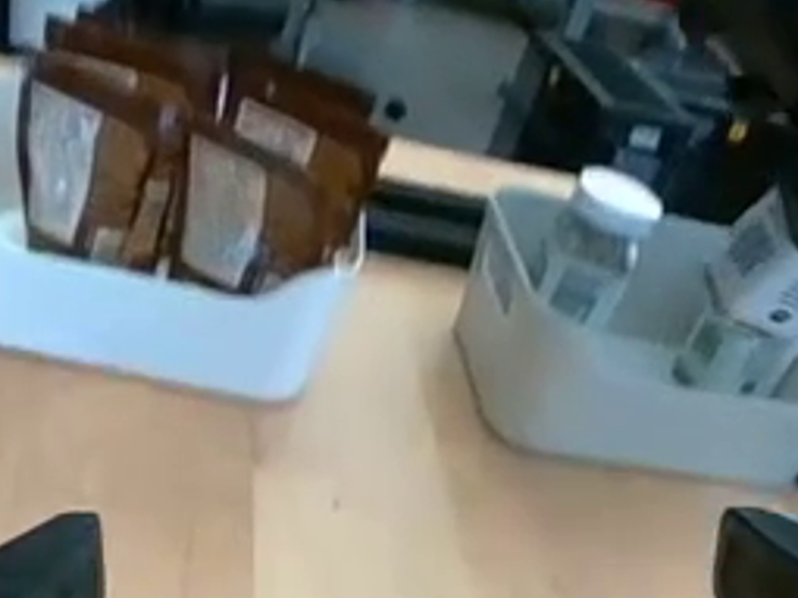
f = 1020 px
1. If you cut the photo vertically between the packet at (251, 217) and the white-lidded jar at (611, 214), would the white-lidded jar be on the right-hand piece?
yes
2. Does dragging the white-lidded jar rightward take it away from the middle of the image?
yes
